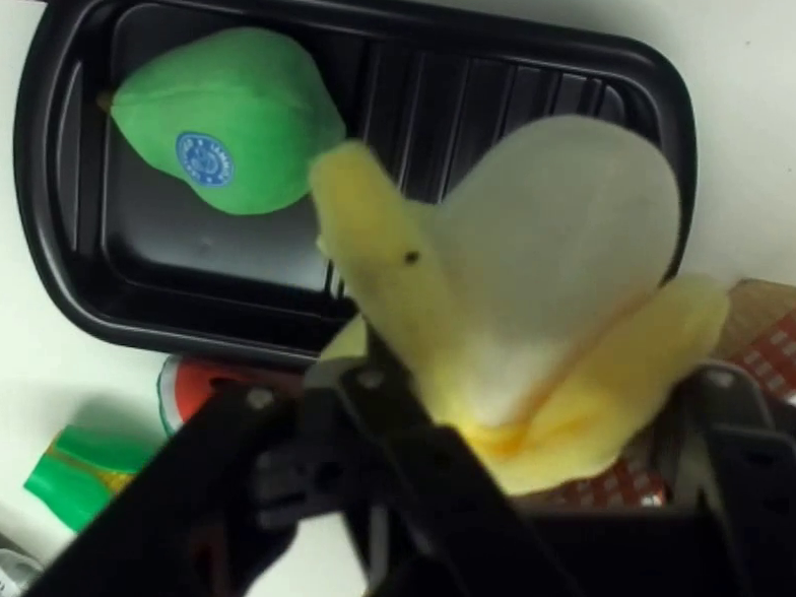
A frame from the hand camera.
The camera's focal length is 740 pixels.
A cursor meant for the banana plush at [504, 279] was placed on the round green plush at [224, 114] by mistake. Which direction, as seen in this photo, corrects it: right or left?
Right
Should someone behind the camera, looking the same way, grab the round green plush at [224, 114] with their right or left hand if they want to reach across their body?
Right
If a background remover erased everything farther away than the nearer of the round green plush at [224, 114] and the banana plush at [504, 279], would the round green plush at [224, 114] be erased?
Yes
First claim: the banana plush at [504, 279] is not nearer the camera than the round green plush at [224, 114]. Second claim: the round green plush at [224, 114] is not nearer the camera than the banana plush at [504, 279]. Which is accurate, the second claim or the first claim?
The second claim
